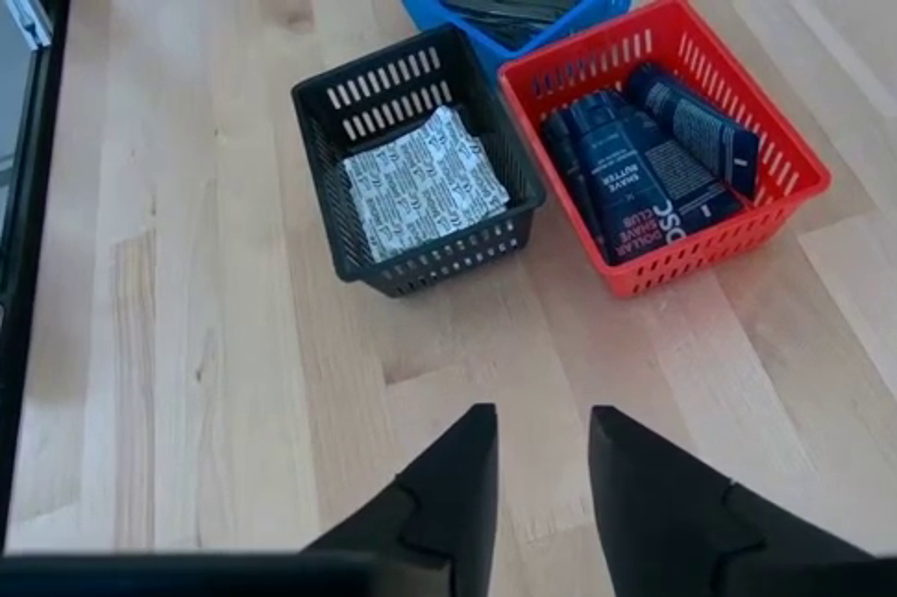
Which lateral side of the black basket at (x=374, y=98), as seen in the photo, are the fingertips on?
1) left
2) right
2
If the gripper stays put, must the red basket at (x=663, y=34) move to the right to align with it?
1) No
2) Yes
1
Hey, if I nudge the gripper 45 cm forward, are the fingertips going to end up past the black basket at (x=374, y=98)?
1) Yes
2) No
1
